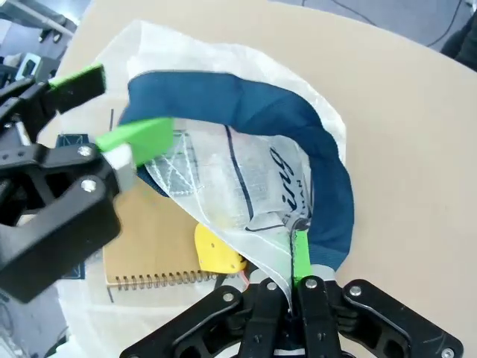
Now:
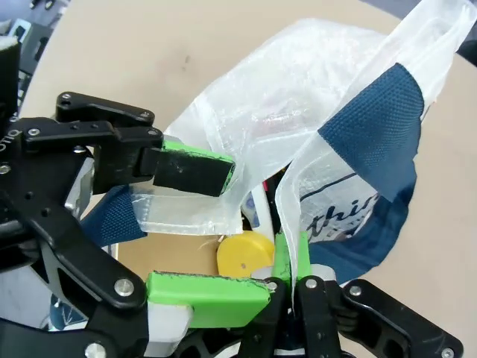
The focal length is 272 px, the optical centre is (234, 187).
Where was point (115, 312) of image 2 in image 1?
on the gripper
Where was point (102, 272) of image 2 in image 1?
on the gripper
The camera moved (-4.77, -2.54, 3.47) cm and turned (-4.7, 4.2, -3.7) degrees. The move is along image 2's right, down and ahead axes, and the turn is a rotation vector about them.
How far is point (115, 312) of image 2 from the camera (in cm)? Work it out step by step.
In image 1: it moves with the camera, so can't triangulate
Estimated depth ~ 6.0 cm
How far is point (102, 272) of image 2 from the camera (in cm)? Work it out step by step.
In image 1: it moves with the camera, so can't triangulate
Estimated depth ~ 6.3 cm
